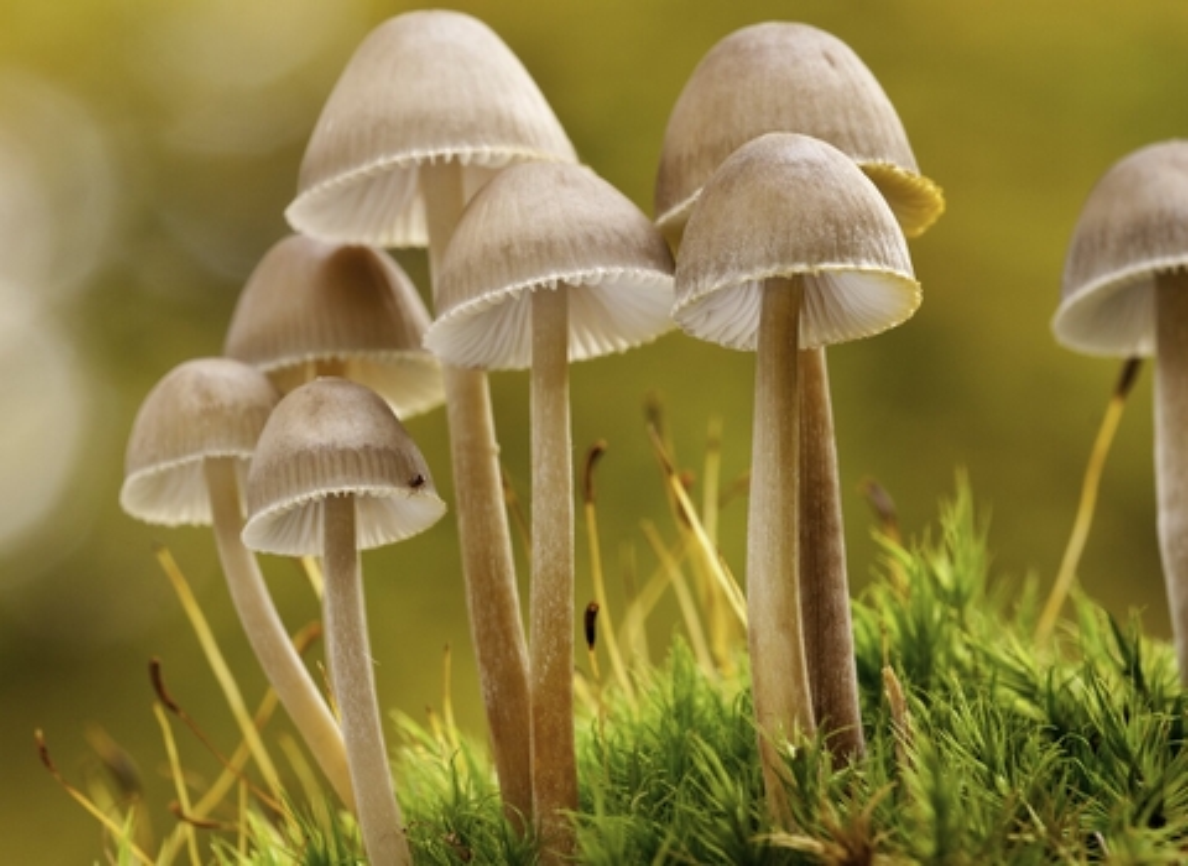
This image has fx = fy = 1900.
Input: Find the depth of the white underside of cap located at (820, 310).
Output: 16.8 cm
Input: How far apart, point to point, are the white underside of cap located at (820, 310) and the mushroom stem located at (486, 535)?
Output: 3.7 cm
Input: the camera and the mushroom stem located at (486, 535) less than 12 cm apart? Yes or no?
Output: no
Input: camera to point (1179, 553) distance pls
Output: 17.9 cm
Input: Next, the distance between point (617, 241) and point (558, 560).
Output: 2.8 cm
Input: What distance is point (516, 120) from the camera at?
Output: 16.9 cm
